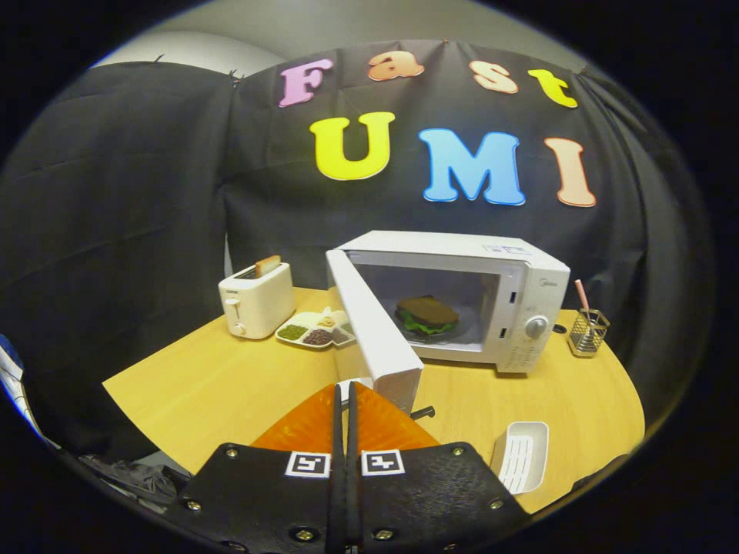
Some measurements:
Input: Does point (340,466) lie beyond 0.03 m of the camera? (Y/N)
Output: Y
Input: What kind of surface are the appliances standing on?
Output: A light wooden table
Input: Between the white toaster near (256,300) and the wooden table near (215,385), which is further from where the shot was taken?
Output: the white toaster
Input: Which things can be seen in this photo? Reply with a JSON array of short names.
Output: ["microwave", "sandwich", "toaster", "bread slice", "divided dish of food", "wire utensil holder", "white slotted tray", "colorful letters", "black curtain", "wooden table", "gripper"]
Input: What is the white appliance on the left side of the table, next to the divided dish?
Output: A toaster
